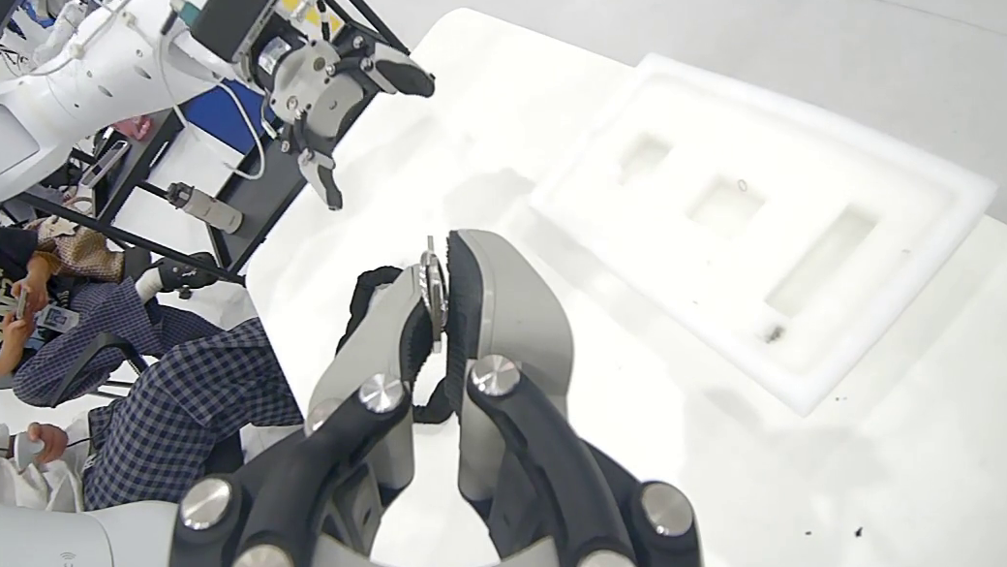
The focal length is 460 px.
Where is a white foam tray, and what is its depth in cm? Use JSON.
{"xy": [783, 228], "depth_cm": 35.6}
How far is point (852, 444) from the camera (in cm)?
30.9
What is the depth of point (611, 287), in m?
0.45
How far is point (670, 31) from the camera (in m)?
1.24
